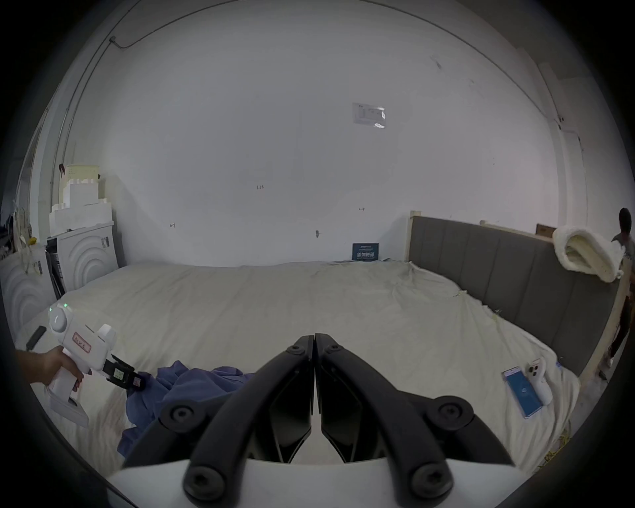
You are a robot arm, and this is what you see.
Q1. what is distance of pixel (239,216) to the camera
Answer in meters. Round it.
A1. 1.06 m.

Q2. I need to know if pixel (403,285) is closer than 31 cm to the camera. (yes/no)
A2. No

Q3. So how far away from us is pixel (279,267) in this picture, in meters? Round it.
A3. Its depth is about 1.03 m.

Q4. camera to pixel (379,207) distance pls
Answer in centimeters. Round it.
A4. That's 113 cm.

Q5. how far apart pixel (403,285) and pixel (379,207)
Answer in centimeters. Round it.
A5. roughly 58 cm

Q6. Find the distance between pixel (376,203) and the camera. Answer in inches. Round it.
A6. I'd say 44 in.

